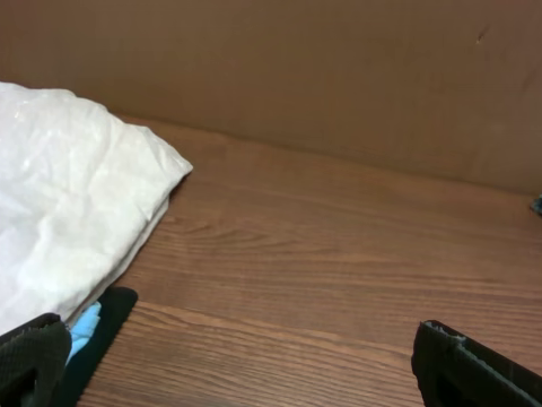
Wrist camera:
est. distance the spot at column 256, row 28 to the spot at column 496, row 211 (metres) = 0.45
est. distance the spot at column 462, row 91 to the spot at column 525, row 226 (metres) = 0.22
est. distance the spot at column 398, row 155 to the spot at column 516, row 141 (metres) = 0.18
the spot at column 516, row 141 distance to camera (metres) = 0.61
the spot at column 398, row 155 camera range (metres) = 0.62
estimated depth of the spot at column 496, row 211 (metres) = 0.58
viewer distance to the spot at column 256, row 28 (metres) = 0.51
